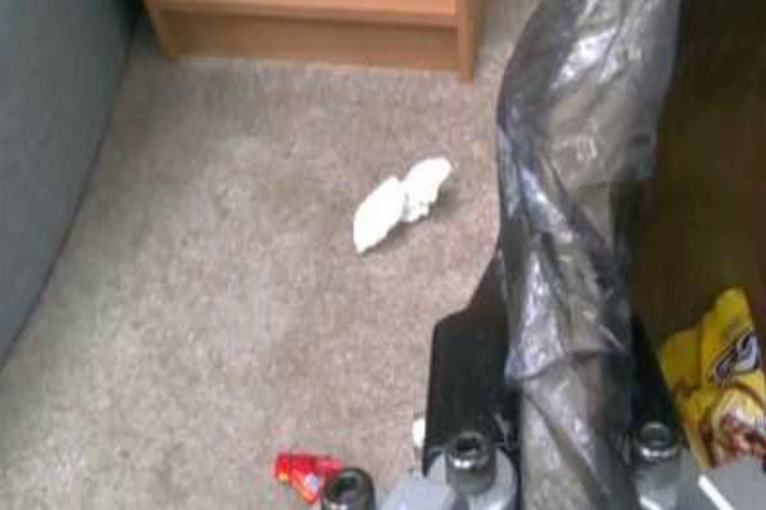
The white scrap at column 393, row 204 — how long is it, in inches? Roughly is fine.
4 inches
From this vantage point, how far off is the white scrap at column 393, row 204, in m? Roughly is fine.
0.66 metres
